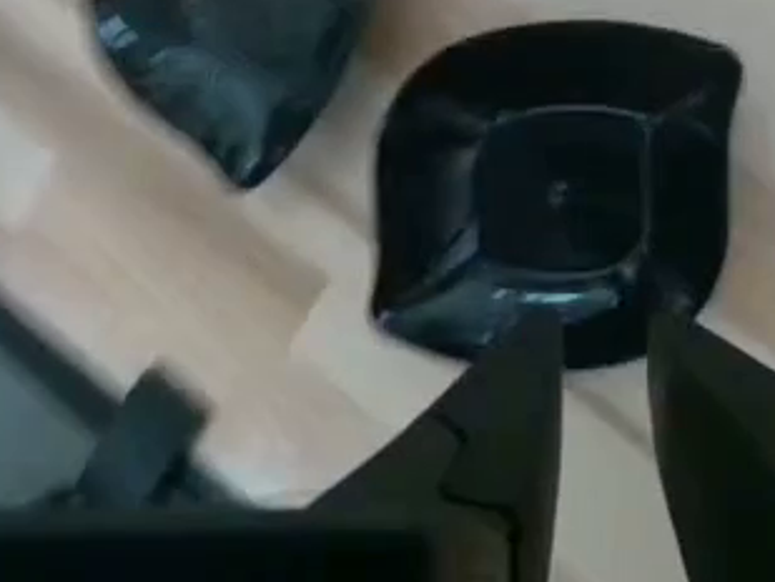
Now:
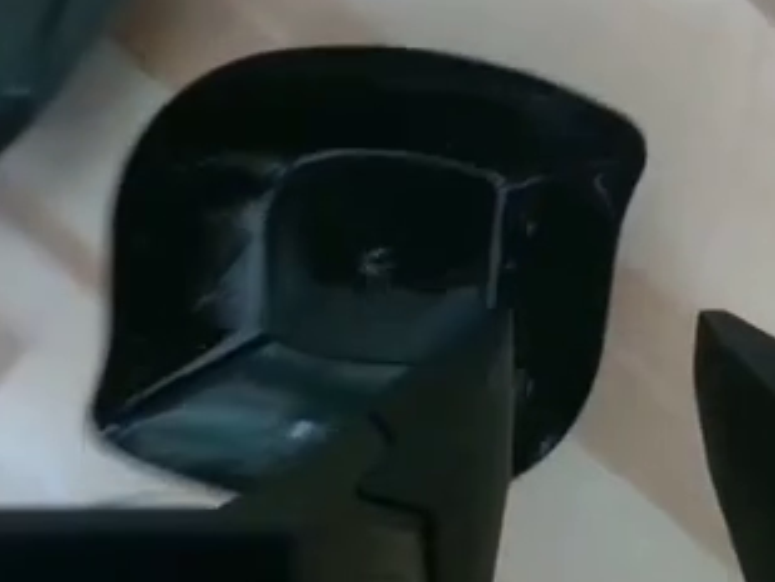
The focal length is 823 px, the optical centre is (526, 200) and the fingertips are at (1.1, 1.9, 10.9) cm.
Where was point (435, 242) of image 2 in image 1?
[600, 173]
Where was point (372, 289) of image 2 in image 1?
[557, 214]
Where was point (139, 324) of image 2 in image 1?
[396, 246]
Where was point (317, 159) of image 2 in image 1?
[507, 120]
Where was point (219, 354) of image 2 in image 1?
[451, 267]
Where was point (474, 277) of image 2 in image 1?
[631, 197]
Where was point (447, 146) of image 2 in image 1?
[600, 96]
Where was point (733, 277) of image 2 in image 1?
out of view
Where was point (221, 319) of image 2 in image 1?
[451, 241]
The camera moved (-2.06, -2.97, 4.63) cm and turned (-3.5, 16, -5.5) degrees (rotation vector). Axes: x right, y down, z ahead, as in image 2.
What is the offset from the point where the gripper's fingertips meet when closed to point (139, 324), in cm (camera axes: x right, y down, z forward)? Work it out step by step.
Match in image 1: (396, 246)
Lens distortion: small
Corrected for the turn = (396, 246) rotated by (3.5, -16, 5.5) degrees = (141, 172)
Parallax in y = 172 - 324 = -152 px
Pixels from centre = 172 - 200 = -28 px
Depth = (focal length × move down - pixels from centre × move ahead) / parallax = (823 × (-2.97) - (-28) × 4.63) / (-152) = (-2444.31 - (-129.64)) / (-152) = -2314.67 / (-152) = 15.2 cm
Right of the camera = (x - centre x) × depth / focal length = (139 - 526) × 15.2 / 823 = -7.1 cm
Down from the camera = (y - centre y) × depth / focal length = (324 - 200) × 15.2 / 823 = 2.3 cm
Offset = (right, down, depth) - fingertips = (-7.1, 2.3, 15.2) - (1.1, 1.9, 10.9) = (-8.2, 0.4, 4.3) cm
Is that point where the fingertips would close? no
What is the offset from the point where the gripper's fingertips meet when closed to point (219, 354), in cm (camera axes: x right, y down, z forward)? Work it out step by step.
Match in image 1: (451, 267)
Lens distortion: small
Corrected for the turn = (451, 267) rotated by (3.5, -16, 5.5) degrees = (203, 200)
Parallax in y = 200 - 354 = -154 px
Pixels from centre = 200 - 200 = 0 px
Depth = (focal length × move down - pixels from centre × move ahead) / parallax = (823 × (-2.97) - 0 × 4.63) / (-154) = (-2444.31 - 0) / (-154) = -2444.31 / (-154) = 15.9 cm
Right of the camera = (x - centre x) × depth / focal length = (219 - 526) × 15.9 / 823 = -5.9 cm
Down from the camera = (y - centre y) × depth / focal length = (354 - 200) × 15.9 / 823 = 3.0 cm
Offset = (right, down, depth) - fingertips = (-5.9, 3.0, 15.9) - (1.1, 1.9, 10.9) = (-7.0, 1.1, 5.0) cm
Is that point where the fingertips would close? no
